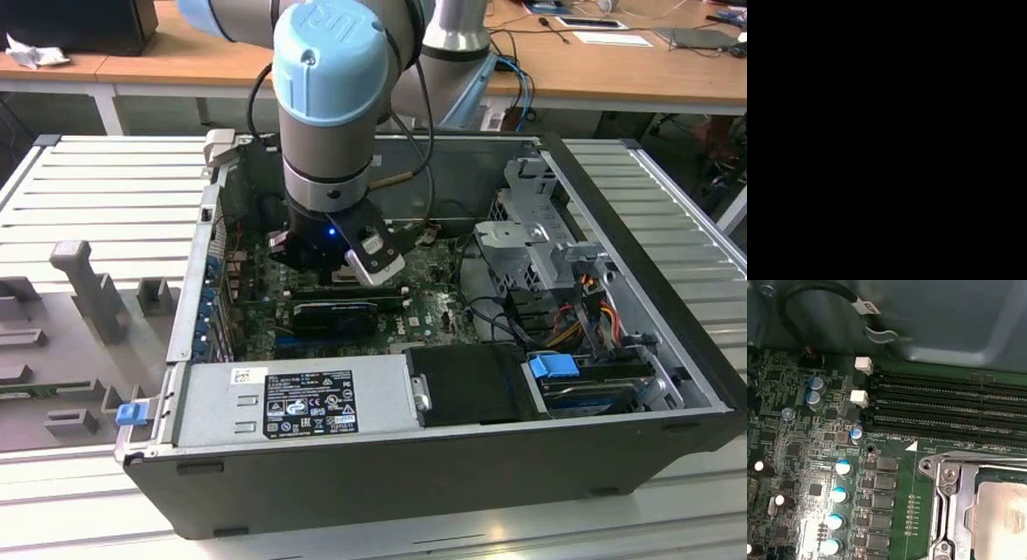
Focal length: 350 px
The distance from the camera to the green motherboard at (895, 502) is 19 centimetres.
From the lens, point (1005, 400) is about 20 centimetres away.
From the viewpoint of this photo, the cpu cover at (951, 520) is 18 centimetres away.
